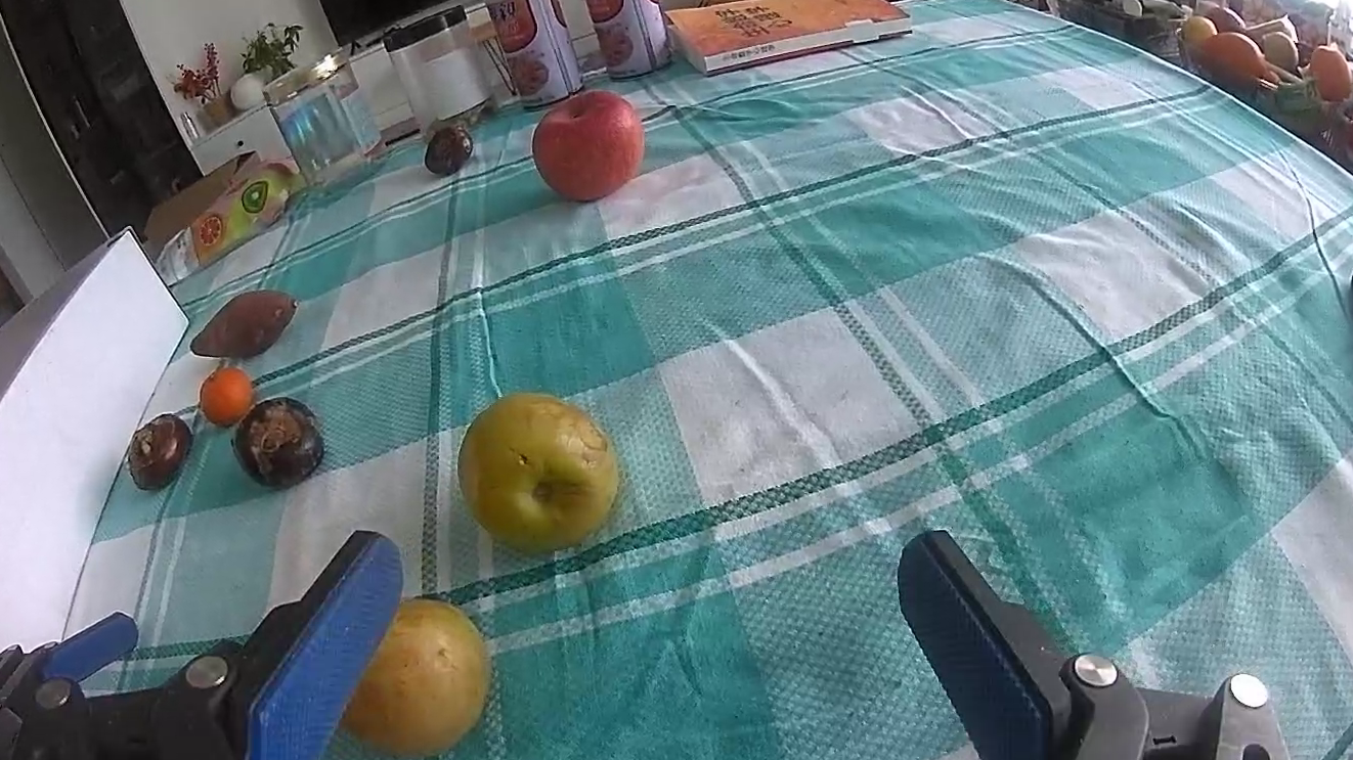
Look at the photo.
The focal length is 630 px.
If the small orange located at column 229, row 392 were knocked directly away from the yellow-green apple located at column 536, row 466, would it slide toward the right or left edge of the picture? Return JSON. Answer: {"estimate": "left"}
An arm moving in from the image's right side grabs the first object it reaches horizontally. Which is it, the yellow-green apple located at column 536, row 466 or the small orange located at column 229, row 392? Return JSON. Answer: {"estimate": "the yellow-green apple"}
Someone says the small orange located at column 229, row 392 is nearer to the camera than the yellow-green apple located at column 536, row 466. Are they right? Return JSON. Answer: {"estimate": "no"}
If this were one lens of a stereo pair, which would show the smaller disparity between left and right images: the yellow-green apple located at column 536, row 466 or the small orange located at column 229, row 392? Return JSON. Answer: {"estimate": "the small orange"}
